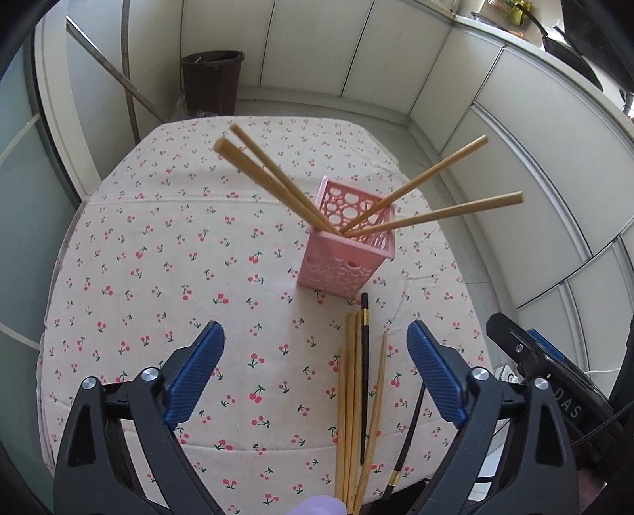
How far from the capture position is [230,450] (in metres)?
0.169

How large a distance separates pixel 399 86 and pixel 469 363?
1.270 m

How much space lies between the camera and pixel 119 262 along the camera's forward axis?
235mm

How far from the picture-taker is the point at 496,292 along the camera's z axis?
697mm

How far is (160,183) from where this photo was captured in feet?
1.018

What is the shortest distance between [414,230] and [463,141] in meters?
0.740

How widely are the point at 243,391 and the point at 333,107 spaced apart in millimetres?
1293

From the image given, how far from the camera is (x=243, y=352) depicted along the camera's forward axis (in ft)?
0.742

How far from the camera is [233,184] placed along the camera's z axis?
335mm

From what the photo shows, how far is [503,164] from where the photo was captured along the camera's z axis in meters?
0.608

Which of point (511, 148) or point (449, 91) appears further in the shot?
point (449, 91)

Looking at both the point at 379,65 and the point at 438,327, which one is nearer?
the point at 438,327

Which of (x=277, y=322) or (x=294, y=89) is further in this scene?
(x=294, y=89)

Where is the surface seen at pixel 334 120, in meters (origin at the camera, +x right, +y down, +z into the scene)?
(0.040, -0.317, 0.497)

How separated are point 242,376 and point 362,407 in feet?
0.418

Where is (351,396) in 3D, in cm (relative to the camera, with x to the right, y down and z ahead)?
(3.6, 14.1, 22.0)

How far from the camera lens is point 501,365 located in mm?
557

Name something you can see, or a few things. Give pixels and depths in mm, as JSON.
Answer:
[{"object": "table", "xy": [159, 246], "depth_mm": 261}, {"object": "pink perforated utensil holder", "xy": [349, 246], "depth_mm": 197}, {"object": "dark bin", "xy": [212, 79], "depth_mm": 643}]
